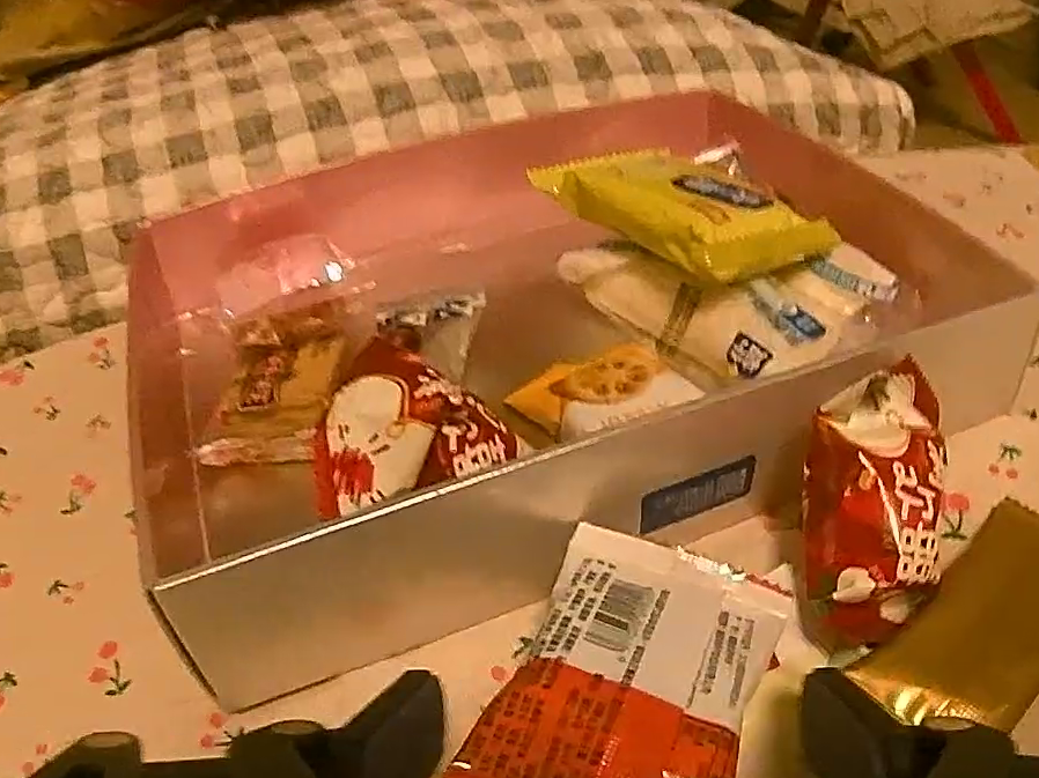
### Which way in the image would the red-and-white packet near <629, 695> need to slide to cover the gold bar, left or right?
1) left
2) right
2

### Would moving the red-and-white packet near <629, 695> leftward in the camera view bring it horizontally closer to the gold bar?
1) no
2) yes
1

